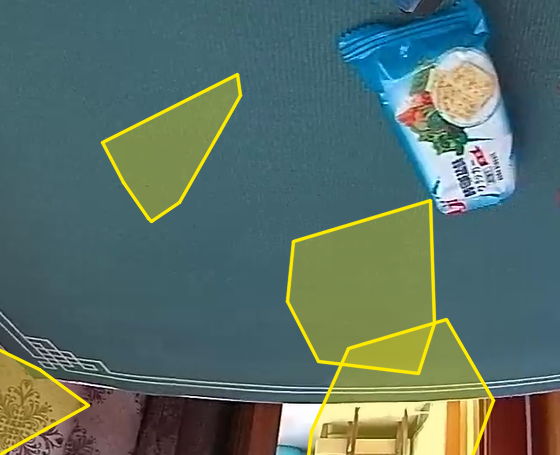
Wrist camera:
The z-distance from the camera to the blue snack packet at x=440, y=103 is 7.0 inches.
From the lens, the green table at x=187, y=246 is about 11.7 inches away.
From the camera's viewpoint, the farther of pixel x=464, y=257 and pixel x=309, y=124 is pixel x=464, y=257.
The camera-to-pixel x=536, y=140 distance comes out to 8.5 inches.
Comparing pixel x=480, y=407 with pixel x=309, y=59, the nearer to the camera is pixel x=309, y=59.
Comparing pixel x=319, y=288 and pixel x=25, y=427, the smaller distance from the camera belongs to pixel x=319, y=288.
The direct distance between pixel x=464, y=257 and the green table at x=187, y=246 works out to 6.3 inches.
